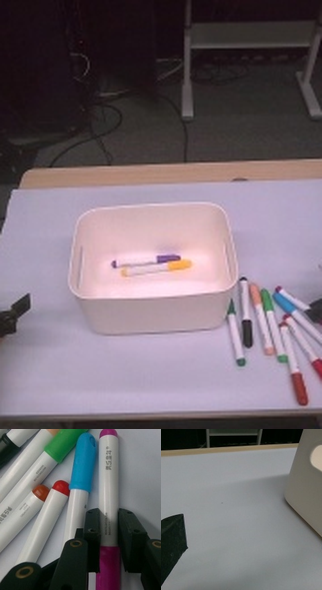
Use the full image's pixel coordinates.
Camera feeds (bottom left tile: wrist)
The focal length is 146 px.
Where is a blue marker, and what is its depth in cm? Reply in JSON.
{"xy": [80, 482], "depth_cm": 11.0}
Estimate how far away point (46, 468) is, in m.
0.123
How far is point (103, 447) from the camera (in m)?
0.095
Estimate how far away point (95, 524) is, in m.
0.076
